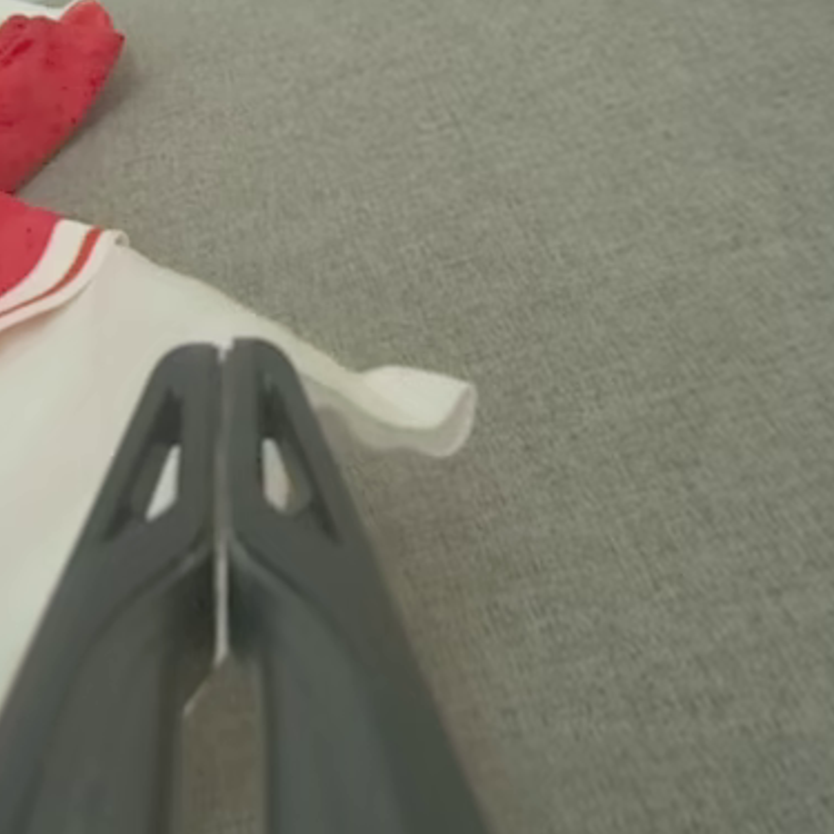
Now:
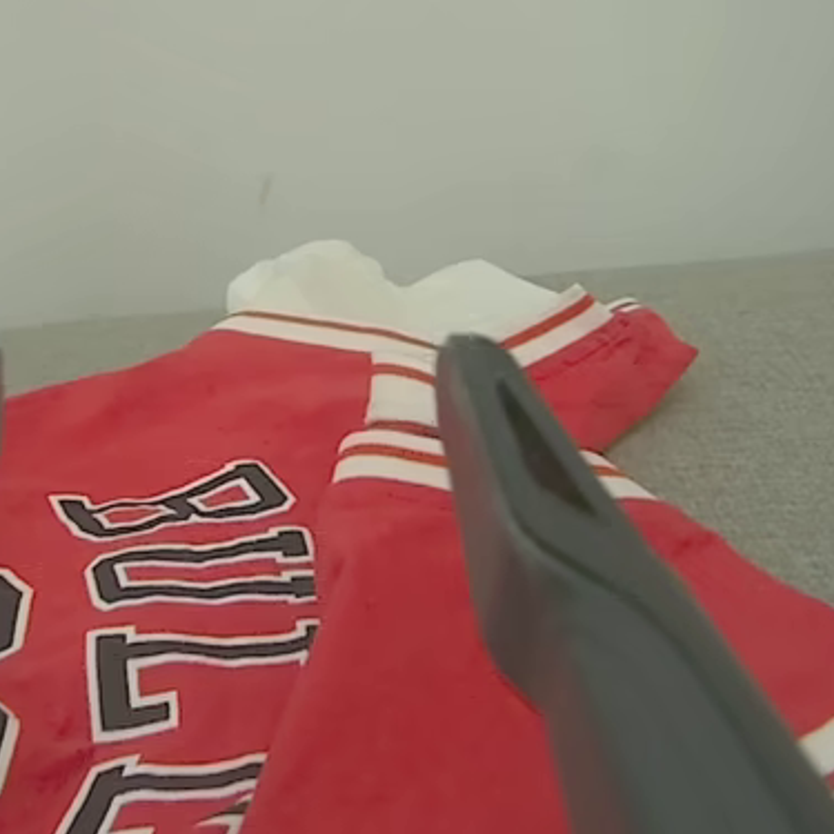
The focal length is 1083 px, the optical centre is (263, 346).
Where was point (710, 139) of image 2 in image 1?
out of view
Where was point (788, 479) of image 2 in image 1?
[204, 156]
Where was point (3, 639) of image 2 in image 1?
out of view
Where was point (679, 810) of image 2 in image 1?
on the gripper
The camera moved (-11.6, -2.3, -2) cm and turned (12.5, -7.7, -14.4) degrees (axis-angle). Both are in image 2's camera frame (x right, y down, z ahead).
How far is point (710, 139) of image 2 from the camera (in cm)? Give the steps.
Same point in image 1: out of view, so can't triangulate
Depth by eye ≈ 57.1 cm
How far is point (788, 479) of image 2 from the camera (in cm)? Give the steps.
Same point in image 1: (204, 156)
Lens distortion: small
Corrected for the turn = (204, 156) rotated by (-12.5, 7.7, 14.4) degrees = (368, 401)
Parallax in x = 368 − 788 = -420 px
Pixels from centre = 368 − 263 = 105 px
Depth = (focal length × move right − pixels from centre × move ahead) ÷ parallax = (1083 × (-11.6) − 105 × (-2)) ÷ (-420) = (-12562.8 − (-210)) ÷ (-420) = -12352.8 ÷ (-420) = 29.4 cm
